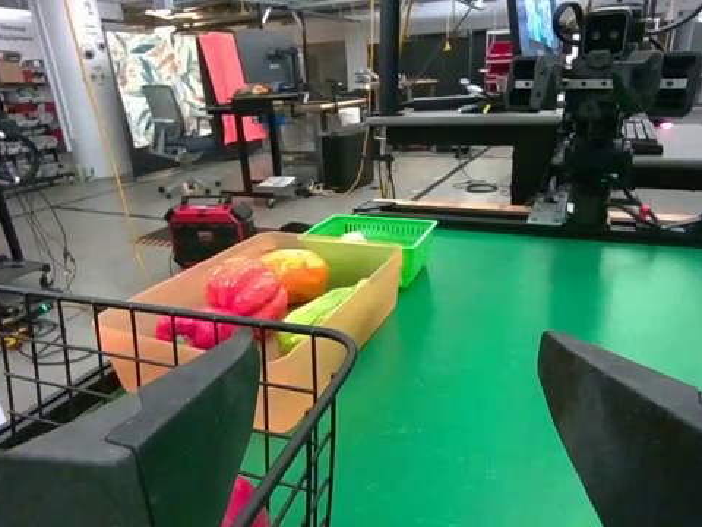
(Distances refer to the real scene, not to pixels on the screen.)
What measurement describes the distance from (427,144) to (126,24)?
208.19 inches

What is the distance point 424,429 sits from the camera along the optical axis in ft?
1.100

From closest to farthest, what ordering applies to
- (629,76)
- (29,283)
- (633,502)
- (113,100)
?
(633,502), (629,76), (29,283), (113,100)

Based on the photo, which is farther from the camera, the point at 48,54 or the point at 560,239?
the point at 48,54

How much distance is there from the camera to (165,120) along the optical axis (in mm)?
4988

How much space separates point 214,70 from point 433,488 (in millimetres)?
4771

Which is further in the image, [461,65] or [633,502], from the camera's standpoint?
[461,65]

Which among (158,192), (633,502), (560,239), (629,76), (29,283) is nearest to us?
(633,502)

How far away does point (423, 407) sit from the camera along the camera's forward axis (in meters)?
0.358

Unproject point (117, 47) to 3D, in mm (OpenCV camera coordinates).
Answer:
(-2412, -2232, 4925)

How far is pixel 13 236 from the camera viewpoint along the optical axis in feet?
9.854

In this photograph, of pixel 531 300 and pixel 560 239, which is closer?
pixel 531 300

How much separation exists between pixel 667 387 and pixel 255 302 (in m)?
0.384

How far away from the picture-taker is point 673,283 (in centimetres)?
51.9

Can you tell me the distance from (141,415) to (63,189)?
19.217ft

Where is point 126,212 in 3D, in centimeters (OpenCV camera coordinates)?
(-193.1, -43.4, 410.1)

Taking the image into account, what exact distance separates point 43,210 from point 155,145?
51.39 inches

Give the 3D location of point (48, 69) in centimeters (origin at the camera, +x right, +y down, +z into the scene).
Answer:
(-311.1, -199.7, 490.8)

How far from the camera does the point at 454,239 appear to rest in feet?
2.342

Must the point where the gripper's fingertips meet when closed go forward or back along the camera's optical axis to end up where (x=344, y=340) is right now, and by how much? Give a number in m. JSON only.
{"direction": "forward", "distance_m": 0.112}

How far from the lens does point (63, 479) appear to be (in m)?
0.047

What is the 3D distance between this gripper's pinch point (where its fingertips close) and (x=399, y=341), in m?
0.347

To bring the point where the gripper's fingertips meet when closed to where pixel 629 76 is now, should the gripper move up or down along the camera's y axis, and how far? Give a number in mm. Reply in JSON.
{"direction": "up", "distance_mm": 203}

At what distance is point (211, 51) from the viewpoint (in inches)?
173.95

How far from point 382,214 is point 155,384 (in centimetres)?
75.3

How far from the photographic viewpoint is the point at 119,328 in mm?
405

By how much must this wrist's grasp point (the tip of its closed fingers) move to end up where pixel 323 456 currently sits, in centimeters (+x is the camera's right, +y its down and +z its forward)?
(-3.0, 11.0, 20.9)
